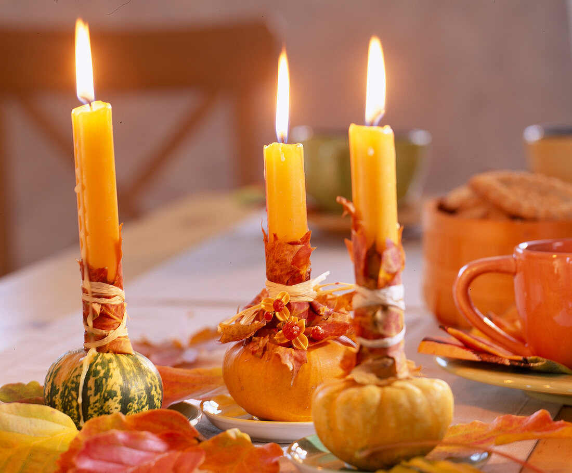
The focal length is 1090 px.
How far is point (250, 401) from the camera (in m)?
0.732
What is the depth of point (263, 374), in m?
0.725
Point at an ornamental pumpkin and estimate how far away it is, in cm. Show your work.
Pixel: (381, 419)
Opposite edges: (315, 425), (452, 411)
Size in pixels = sqrt((452 - 315)^2 + (425 - 411)^2) = 138 px
Physical size ≈ 8.0 cm
Distance from the camera = focal length * physical size / size in pixels = 1090 * 8.0 / 138 = 63.2 cm
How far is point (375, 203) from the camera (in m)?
0.636
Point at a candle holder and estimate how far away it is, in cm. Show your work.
Pixel: (380, 371)
Opposite edges: (346, 200), (385, 468)
Size in pixels = sqrt((385 - 346)^2 + (468 - 200)^2) = 271 px
Physical size ≈ 15.9 cm
Distance from the camera = focal length * physical size / size in pixels = 1090 * 15.9 / 271 = 64.0 cm
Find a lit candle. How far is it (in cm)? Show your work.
Pixel: (94, 168)
Opposite edges: (78, 19), (108, 280)
Size in pixels = sqrt((108 - 78)^2 + (280 - 19)^2) = 263 px
Physical size ≈ 17.0 cm
Distance from the camera = focal length * physical size / size in pixels = 1090 * 17.0 / 263 = 70.5 cm
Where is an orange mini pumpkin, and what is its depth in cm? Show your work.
Pixel: (278, 381)
Opposite edges: (228, 389), (353, 366)
Size in pixels = sqrt((353 - 228)^2 + (389 - 366)^2) = 127 px
Physical size ≈ 8.5 cm
Distance from the camera = focal length * physical size / size in pixels = 1090 * 8.5 / 127 = 73.0 cm
